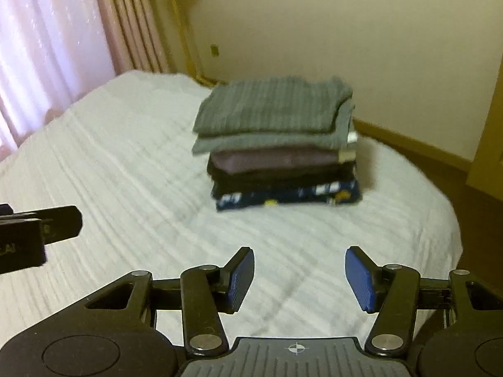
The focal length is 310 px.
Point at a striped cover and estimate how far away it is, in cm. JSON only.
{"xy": [116, 156], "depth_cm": 77.0}
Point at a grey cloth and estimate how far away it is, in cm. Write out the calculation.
Position in the image: (275, 104)
Edge pixels: (200, 108), (341, 103)
Span in pixels = √((341 - 200)² + (108 - 103)²) = 141 px
Physical span ≈ 28.1 cm
Distance = focal length · physical span / span in pixels = 310 · 28.1 / 141 = 61.8 cm
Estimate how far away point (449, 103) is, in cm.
135.4
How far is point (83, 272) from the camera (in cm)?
50.2
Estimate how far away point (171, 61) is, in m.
2.09
